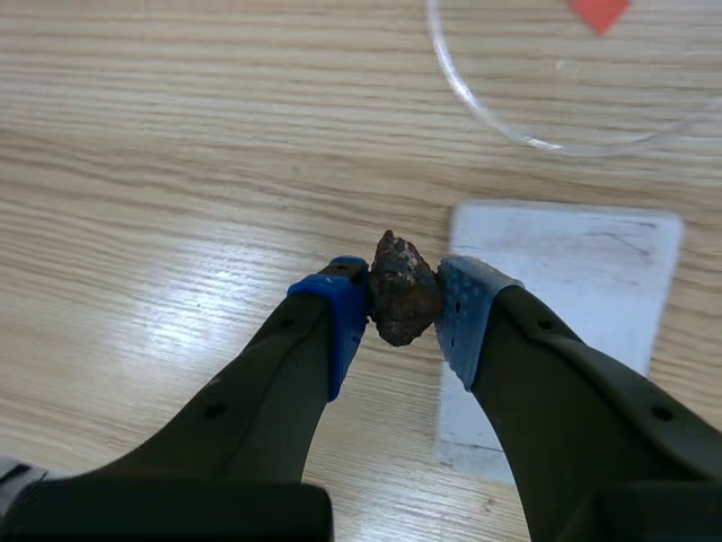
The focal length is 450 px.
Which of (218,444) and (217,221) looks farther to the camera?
(217,221)

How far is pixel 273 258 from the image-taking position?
6.57 inches

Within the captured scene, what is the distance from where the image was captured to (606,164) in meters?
0.124

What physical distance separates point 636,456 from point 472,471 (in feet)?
0.319

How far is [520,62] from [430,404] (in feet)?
0.390

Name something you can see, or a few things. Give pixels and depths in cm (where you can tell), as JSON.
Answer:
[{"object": "empty clear dish", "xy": [542, 102]}, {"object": "wooden tabletop", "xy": [170, 169], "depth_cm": 16.7}, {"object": "streak plate", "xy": [593, 294], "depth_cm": 12.4}]

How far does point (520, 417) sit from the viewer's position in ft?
0.338

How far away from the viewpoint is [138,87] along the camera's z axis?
15.9 centimetres

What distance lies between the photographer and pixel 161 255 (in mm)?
182

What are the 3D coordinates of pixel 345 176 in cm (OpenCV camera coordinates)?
(-0.6, -3.4, 14.8)

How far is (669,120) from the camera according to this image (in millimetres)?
116

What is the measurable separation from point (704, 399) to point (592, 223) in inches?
2.85

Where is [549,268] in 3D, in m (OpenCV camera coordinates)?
(0.052, -0.003, 0.125)

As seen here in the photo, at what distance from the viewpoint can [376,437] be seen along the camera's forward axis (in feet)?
0.598

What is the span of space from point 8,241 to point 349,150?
175 mm

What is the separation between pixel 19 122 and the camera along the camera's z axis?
18.0 cm

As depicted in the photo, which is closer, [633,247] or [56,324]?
[633,247]

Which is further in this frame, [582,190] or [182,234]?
[182,234]
